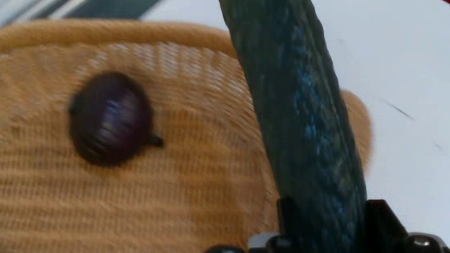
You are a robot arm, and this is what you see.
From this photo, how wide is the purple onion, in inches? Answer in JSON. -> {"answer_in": 2.7}
